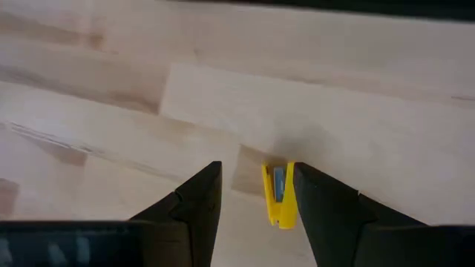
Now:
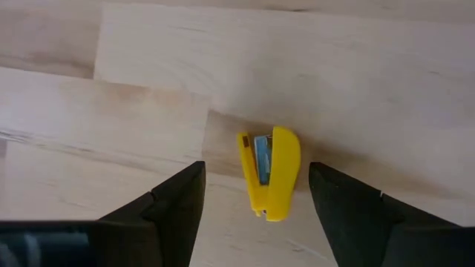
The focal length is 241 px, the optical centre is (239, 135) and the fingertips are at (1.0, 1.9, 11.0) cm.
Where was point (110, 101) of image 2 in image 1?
[168, 132]
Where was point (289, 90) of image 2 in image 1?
[301, 136]
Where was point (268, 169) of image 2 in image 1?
[282, 191]
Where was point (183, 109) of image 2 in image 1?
[222, 143]
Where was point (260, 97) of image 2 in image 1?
[280, 139]
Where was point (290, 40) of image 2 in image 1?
[304, 102]
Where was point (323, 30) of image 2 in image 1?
[328, 97]
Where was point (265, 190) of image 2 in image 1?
[279, 206]
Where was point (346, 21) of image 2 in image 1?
[345, 92]
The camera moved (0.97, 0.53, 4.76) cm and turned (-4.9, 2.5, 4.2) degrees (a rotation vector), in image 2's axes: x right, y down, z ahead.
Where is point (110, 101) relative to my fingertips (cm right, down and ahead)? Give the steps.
Same point in image 1: (168, 132)
Lens distortion: small
Without the rotation = (168, 132) rotated by (4.9, -2.5, -4.2) degrees = (155, 117)
Shift in x = 155 − 110 = 45 px
Pixels from centre = 155 − 239 = -84 px
Depth = (focal length × move right − pixels from centre × move ahead) / shift = (241 × 0.97 − (-84) × 4.76) / 45 = (233.77 − (-399.84)) / 45 = 633.61 / 45 = 14.1 cm
Right of the camera = (x − centre x) × depth / focal length = (110 − 239) × 14.1 / 241 = -7.5 cm
Down from the camera = (y − centre y) × depth / focal length = (101 − 135) × 14.1 / 241 = -2.0 cm
From the fingertips = (right, down, depth) − fingertips = (-7.5, -2.0, 14.1) − (1.0, 1.9, 11.0) = (-8.5, -3.9, 3.1) cm
Is that point where the fingertips would close? no
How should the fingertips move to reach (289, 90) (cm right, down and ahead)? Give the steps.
Same point in image 1: (301, 136)
Lens distortion: small
Without the rotation = (301, 136) rotated by (4.9, -2.5, -4.2) degrees = (289, 111)
Shift in y = 111 − 90 = 21 px
Pixels from centre = 111 − 135 = -24 px
Depth = (focal length × move down − pixels from centre × move ahead) / shift = (241 × 0.53 − (-24) × 4.76) / 21 = (127.73 − (-114.24)) / 21 = 241.97 / 21 = 11.5 cm
Right of the camera = (x − centre x) × depth / focal length = (289 − 239) × 11.5 / 241 = 2.4 cm
Down from the camera = (y − centre y) × depth / focal length = (90 − 135) × 11.5 / 241 = -2.1 cm
From the fingertips = (right, down, depth) − fingertips = (2.4, -2.1, 11.5) − (1.0, 1.9, 11.0) = (1.4, -4.0, 0.5) cm
Is that point where the fingertips would close? no
